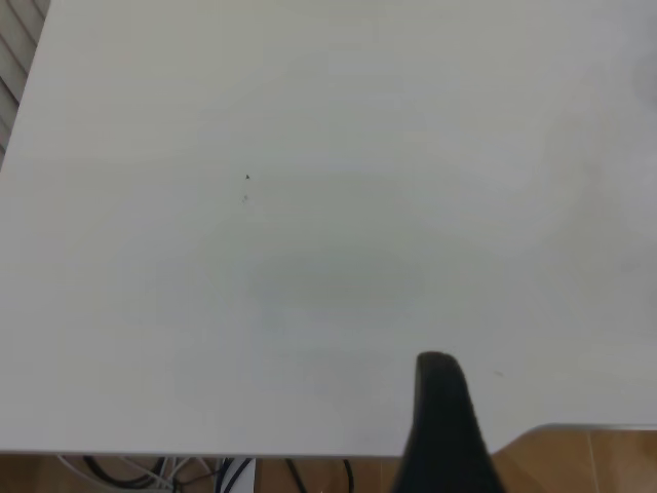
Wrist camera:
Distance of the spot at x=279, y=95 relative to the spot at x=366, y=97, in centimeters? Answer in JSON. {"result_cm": 8.2}
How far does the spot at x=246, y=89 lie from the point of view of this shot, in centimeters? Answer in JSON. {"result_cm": 59.8}
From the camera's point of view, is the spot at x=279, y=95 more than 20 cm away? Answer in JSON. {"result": true}
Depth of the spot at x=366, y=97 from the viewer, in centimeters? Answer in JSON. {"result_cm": 59.2}
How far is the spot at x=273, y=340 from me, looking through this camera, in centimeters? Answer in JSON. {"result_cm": 49.3}
